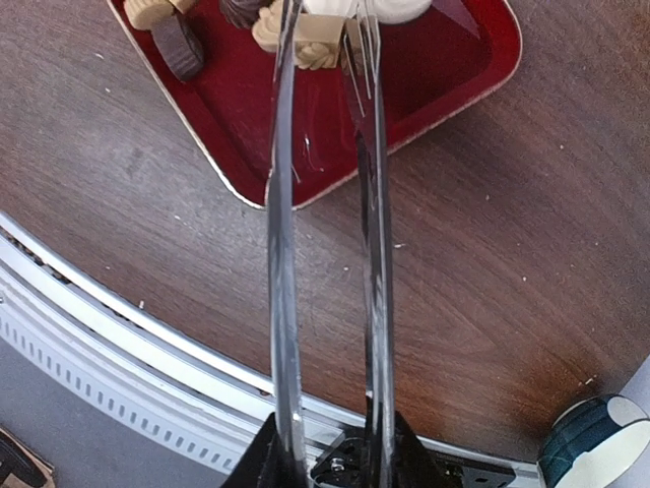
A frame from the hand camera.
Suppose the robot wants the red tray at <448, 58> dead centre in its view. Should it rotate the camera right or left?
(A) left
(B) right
(B)
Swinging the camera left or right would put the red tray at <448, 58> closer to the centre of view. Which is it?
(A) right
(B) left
(A)
